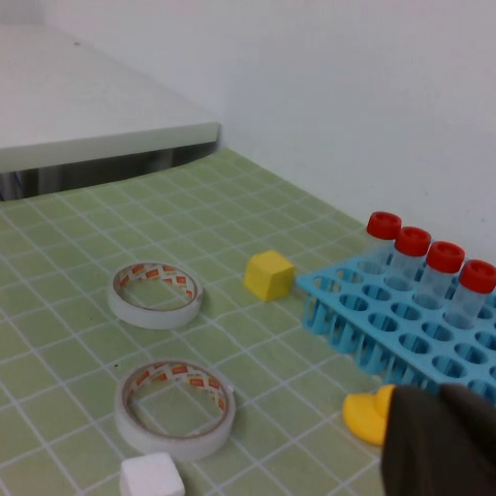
Question: I'd like the distance from the camera to the small white cube at (150, 474).
Answer: 418 mm

Question: open gripper how much for the yellow cube at (270, 271)?
Answer: 53 mm

Question: Depth estimate for the tape roll at (187, 448), please.
Answer: 460 mm

Question: How far off is the yellow cube at (270, 271) from whoever took this picture?
Answer: 639 mm

Question: From this vantage point, how far off is the yellow duck?
Answer: 500 mm

